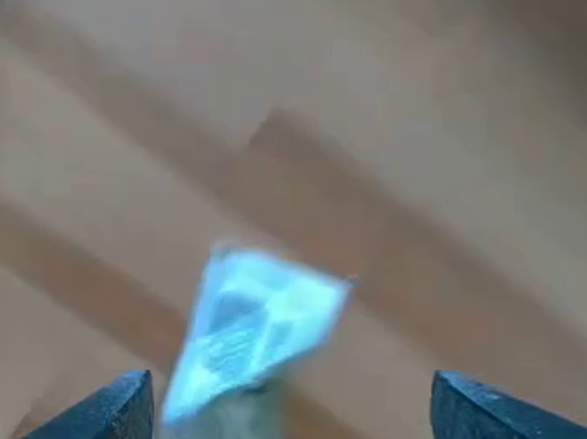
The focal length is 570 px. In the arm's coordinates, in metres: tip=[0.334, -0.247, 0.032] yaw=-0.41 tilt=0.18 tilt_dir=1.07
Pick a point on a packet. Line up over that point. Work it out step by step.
Packet: at (269, 303)
Going straight down, the gripper lands at: (289, 354)
Offset right in the image: about -0.005 m
Offset up in the image: about 0.011 m
Image right, in the arm's axes = (cos(yaw), sin(yaw)) = (cos(-0.41), sin(-0.41)) = (0.917, -0.399)
Image up, in the arm's axes = (-sin(yaw), cos(yaw)) = (0.399, 0.917)
Move = offset right * image right + offset up * image up = -0.005 * (0.917, -0.399) + 0.011 * (0.399, 0.917) = (0.000, 0.012) m
Target = tip + move = (0.334, -0.247) + (0.000, 0.012) = (0.334, -0.235) m
Distance to move = sqrt(0.000^2 + 0.012^2) = 0.012 m
Lined up before moving (within 0.02 m)? 0.012 < 0.02, so yes
